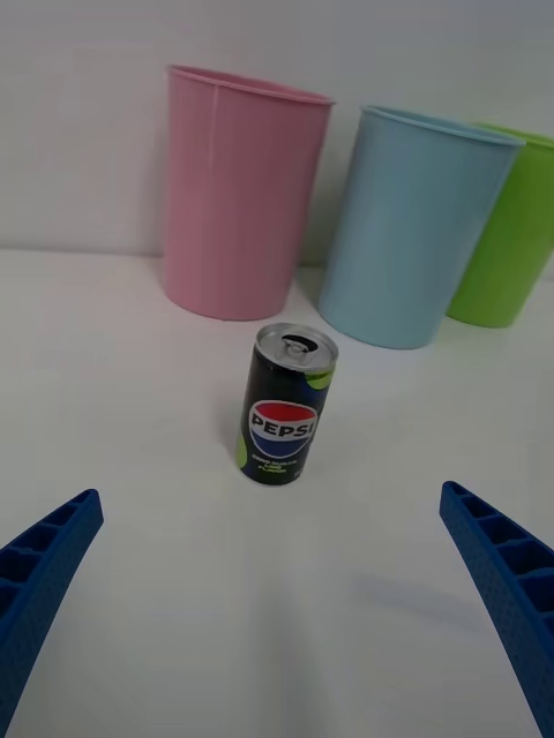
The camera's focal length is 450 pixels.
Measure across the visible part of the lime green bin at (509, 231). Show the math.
Real size: about 26.3 cm
Opposite edges: (491, 327), (526, 133)
Apparent size = sqrt((526 - 491)^2 + (327 - 133)^2) = 197 px
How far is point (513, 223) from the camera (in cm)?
52.4
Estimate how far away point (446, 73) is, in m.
0.551
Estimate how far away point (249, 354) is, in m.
0.459
